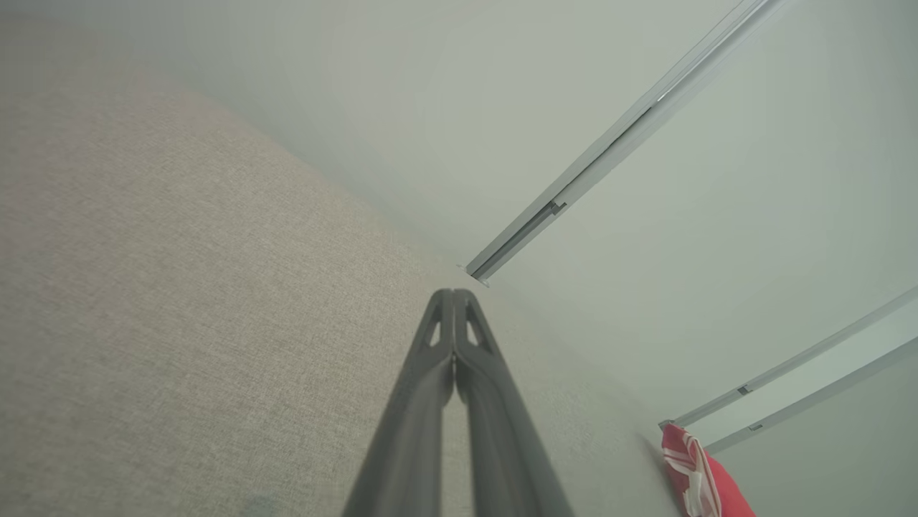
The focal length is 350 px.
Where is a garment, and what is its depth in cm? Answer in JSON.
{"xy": [699, 474], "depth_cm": 46.0}
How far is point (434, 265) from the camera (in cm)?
44.1
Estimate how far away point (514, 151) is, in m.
0.70
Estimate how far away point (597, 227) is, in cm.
82.0
